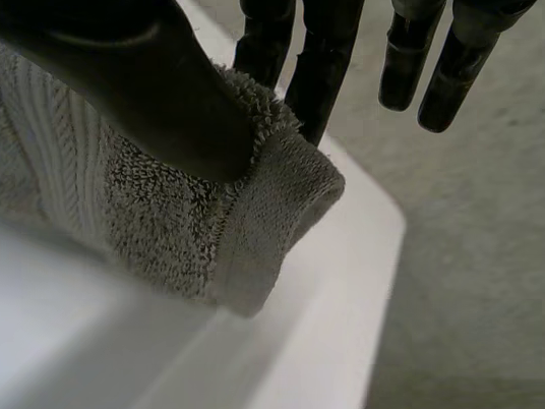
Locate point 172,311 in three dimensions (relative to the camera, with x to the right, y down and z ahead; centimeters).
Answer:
(-7.1, 7.6, 28.2)

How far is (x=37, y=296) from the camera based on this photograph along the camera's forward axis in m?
0.243

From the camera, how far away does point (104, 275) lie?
0.882ft

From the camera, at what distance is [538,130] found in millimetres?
567

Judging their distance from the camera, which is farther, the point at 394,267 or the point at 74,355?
the point at 394,267

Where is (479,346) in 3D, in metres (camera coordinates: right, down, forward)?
(0.375, 0.257, 0.709)

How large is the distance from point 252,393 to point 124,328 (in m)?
0.102

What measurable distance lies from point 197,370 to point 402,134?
50.6 cm

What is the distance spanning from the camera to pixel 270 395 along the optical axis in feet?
0.960

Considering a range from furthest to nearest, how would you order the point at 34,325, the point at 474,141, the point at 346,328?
the point at 474,141
the point at 346,328
the point at 34,325

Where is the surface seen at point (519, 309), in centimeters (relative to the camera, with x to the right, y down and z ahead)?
(41.6, 17.7, 66.0)

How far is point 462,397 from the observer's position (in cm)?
76.0

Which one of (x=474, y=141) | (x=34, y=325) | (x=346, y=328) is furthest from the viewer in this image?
(x=474, y=141)

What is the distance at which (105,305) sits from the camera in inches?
10.35

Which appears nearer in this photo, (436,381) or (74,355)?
(74,355)

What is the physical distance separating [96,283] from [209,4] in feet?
1.897

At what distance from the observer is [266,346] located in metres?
0.313

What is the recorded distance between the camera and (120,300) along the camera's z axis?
10.63 inches

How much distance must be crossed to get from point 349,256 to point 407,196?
10.52 inches

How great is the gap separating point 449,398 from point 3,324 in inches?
31.77

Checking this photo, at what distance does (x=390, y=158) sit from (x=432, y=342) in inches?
14.29

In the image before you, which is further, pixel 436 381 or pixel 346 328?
pixel 436 381

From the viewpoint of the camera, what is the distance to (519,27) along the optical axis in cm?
53.7
